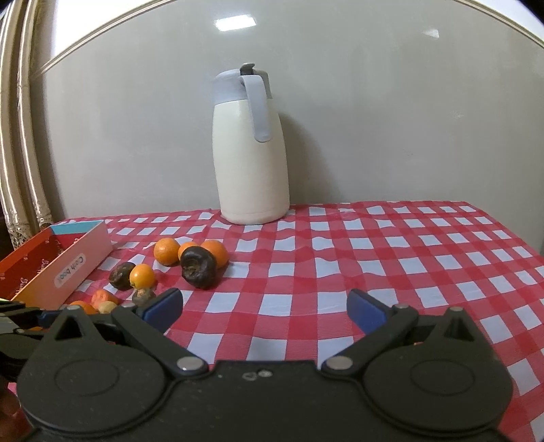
Can you tell me which is farther away, the spot at 82,91 or the spot at 432,92?
The spot at 82,91.
Can you estimate how far the spot at 82,91 is from the spot at 286,129 in centimeters? No need to be exact. Spell it out.
Fifty-nine centimetres.
How far away does the spot at 144,218 sit from the point where this was shot in centimeters? No need to be exact. Spell it out.
Fifty-three centimetres.
How far into the scene is the spot at 286,129, counting from the camera in centimeters? No need to be exact. Spell it out.
Forty-eight centimetres.
how far is the spot at 144,218 from the spot at 371,251 in real life
Answer in centimeters. No need to be exact. Spell it out.
Forty-seven centimetres.
